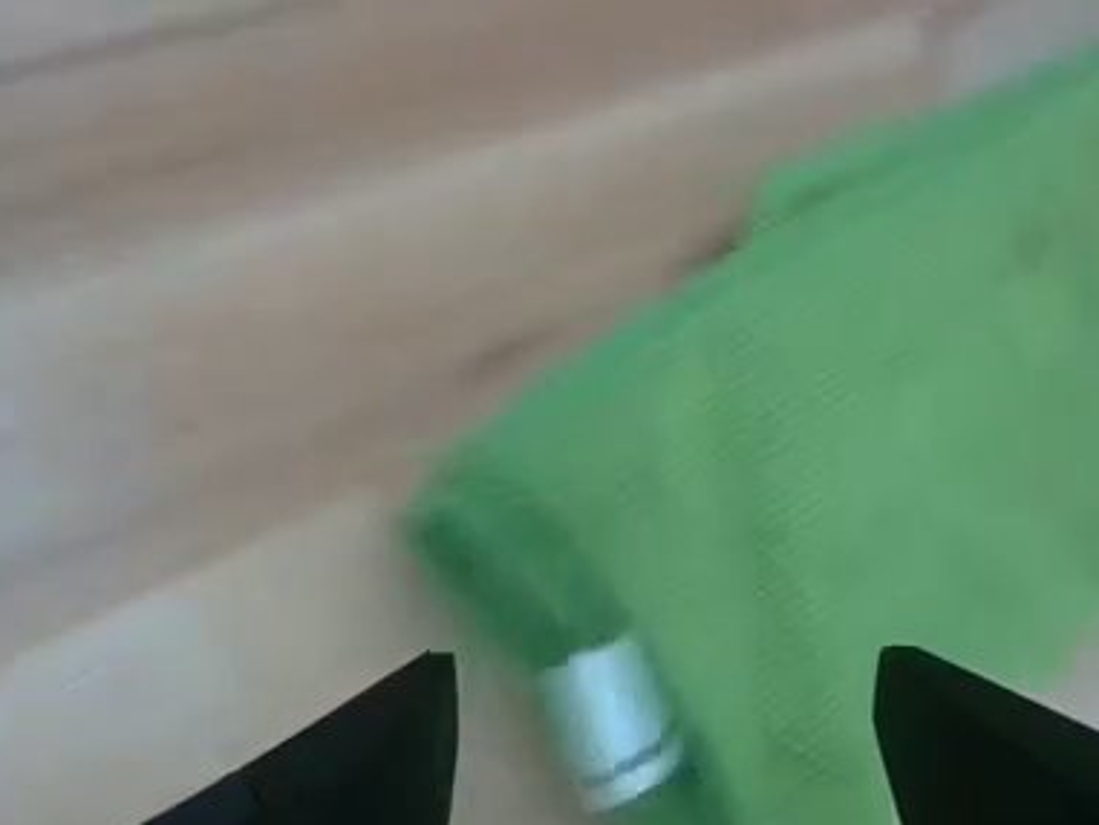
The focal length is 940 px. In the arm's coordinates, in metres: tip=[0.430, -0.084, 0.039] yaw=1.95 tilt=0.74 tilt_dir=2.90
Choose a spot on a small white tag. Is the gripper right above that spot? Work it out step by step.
Small white tag: at (604, 702)
Spot straight below the gripper: (519, 705)
Gap right in the picture ≈ 0.010 m
Gap up in the picture ≈ 0.001 m
Picture right, in the arm's axes = (cos(yaw), sin(yaw)) = (cos(1.95), sin(1.95)) = (-0.370, 0.929)
Picture up, in the arm's axes = (-sin(yaw), cos(yaw)) = (-0.929, -0.370)
Move = gap right · picture right + gap up · picture up = 0.010 · (-0.370, 0.929) + 0.001 · (-0.929, -0.370) = (-0.005, 0.009) m
New position = tip + move = (0.430, -0.084) + (-0.005, 0.009) = (0.425, -0.075) m
Length of the move = √((-0.005)² + 0.009²) = 0.010 m
Lined up (within 0.02 m)? 0.010 < 0.02, so yes
